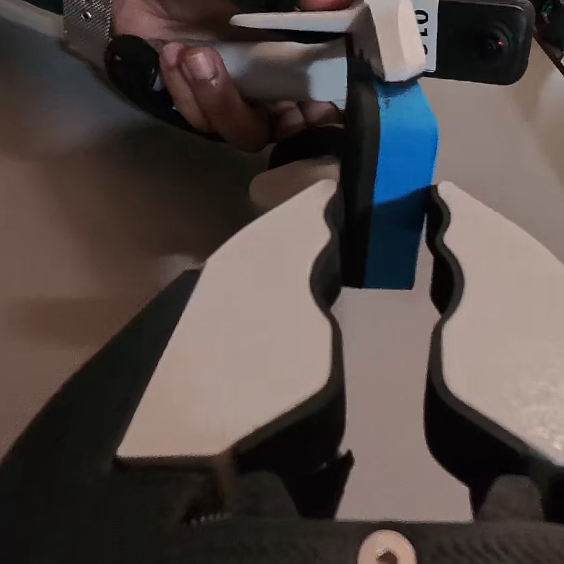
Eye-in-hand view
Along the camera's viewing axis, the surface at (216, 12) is 0.22 metres out.
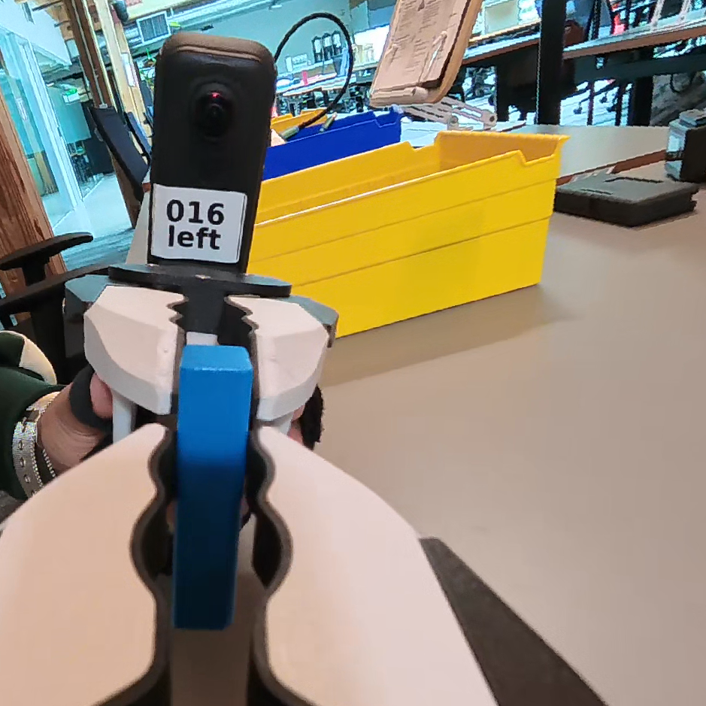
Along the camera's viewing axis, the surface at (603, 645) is 0.21 metres out.
